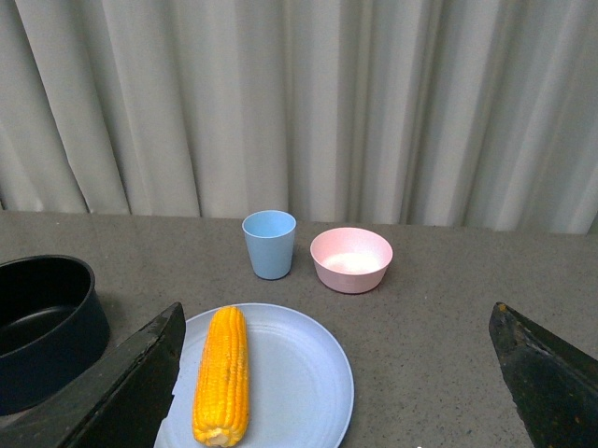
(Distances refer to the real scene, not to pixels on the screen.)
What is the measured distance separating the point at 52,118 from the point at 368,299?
0.63 m

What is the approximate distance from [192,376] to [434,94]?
22.23 inches

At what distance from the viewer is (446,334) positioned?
1.526 ft

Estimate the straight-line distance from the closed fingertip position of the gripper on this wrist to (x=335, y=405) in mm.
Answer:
312

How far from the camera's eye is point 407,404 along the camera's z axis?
383mm

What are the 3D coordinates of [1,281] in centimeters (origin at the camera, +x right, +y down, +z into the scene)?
(-37.4, 6.6, 46.2)

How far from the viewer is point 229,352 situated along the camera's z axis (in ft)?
1.26

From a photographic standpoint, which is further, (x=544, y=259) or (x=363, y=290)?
(x=544, y=259)

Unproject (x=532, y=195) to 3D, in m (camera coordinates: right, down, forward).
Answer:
(0.429, -0.061, 0.681)

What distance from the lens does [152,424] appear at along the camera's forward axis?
3.27 inches

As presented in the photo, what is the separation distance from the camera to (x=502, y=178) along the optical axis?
0.67 meters

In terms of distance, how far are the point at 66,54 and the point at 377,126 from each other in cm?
51.7

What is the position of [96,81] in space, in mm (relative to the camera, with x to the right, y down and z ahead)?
(-348, -252, 632)

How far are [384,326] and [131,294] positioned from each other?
1.186 ft

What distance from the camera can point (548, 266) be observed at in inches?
23.09

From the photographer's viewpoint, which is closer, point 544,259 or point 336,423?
point 336,423

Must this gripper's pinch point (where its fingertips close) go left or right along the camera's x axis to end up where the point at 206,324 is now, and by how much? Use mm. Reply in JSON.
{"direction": "left", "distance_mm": 123}

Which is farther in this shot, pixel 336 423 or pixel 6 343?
pixel 6 343

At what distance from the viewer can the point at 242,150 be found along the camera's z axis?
0.66 metres

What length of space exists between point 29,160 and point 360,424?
727 mm

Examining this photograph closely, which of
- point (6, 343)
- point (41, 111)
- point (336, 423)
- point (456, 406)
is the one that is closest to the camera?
point (336, 423)

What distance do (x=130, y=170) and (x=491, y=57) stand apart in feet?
2.14

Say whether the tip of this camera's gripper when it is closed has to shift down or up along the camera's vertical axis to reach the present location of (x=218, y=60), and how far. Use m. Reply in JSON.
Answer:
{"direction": "up", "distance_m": 0.288}

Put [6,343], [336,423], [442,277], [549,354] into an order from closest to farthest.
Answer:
1. [549,354]
2. [336,423]
3. [6,343]
4. [442,277]

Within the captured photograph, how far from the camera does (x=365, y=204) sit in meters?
0.73

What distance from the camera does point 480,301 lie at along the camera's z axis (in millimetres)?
516

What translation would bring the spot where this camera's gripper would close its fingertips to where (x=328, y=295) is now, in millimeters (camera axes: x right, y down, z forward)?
(34, 73, 433)
